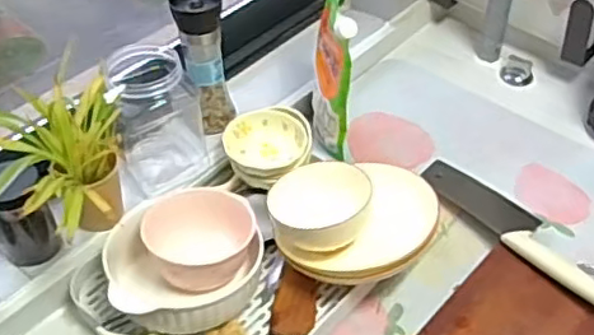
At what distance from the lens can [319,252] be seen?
0.767m

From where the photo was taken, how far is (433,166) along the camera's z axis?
3.080 feet

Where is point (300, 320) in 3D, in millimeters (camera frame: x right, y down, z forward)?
(4, 159, 760)

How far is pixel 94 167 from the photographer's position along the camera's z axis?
0.790m

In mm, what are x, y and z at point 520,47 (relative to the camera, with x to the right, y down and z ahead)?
(343, -183, 1097)

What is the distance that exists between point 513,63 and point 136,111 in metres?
0.580

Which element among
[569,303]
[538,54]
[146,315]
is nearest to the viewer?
[146,315]

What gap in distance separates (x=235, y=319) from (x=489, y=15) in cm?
59.9

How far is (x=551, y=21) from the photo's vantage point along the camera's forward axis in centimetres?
105.2

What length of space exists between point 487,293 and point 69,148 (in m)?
0.464

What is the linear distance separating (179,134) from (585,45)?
1.890ft

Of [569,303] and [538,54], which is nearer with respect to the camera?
[569,303]

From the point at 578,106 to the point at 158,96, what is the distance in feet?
1.993

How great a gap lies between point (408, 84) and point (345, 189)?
36.2 cm

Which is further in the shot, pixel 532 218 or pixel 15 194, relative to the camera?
pixel 532 218

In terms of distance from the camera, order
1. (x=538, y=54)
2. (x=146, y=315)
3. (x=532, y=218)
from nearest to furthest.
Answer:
(x=146, y=315), (x=532, y=218), (x=538, y=54)

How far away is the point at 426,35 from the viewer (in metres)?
1.201

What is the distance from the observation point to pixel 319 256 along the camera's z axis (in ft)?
2.518

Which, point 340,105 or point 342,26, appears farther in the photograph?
point 340,105

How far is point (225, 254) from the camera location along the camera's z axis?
770 mm

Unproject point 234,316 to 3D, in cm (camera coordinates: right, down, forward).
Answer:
(-6.3, 15.1, 74.4)

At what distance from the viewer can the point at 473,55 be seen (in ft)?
3.761

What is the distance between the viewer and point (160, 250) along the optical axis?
2.445 ft
